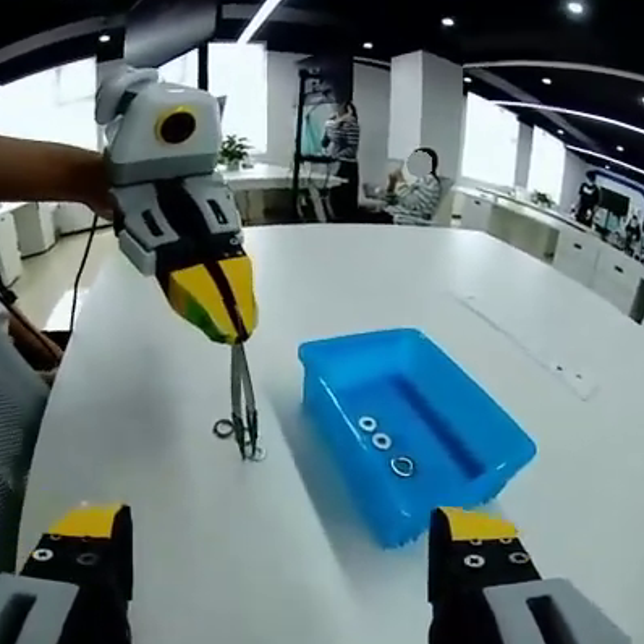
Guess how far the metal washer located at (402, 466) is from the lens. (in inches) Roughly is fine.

Depth: 9 inches.

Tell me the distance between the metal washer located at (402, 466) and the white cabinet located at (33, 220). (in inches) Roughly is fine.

They're about 168 inches apart.

